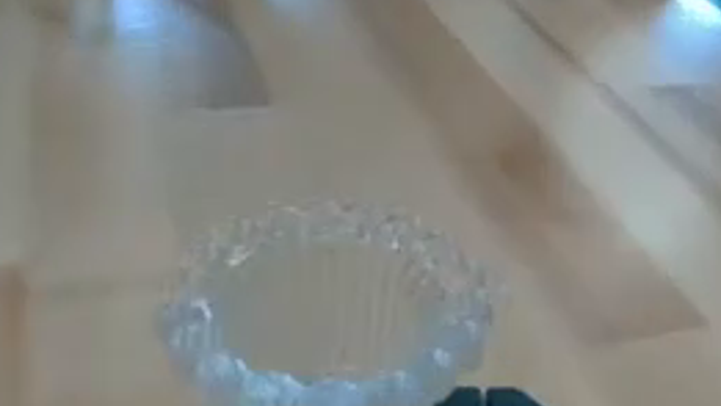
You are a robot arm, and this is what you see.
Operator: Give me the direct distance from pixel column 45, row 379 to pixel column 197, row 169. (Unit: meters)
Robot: ~0.104 m.
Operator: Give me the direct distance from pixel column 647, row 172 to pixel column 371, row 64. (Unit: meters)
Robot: ~0.127 m.
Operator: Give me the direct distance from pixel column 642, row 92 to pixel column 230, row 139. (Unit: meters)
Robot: ~0.168 m.
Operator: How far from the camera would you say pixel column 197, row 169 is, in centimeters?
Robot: ~30.5 cm.
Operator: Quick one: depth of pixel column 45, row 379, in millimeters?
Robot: ~219 mm.
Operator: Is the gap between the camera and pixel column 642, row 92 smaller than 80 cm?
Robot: Yes.
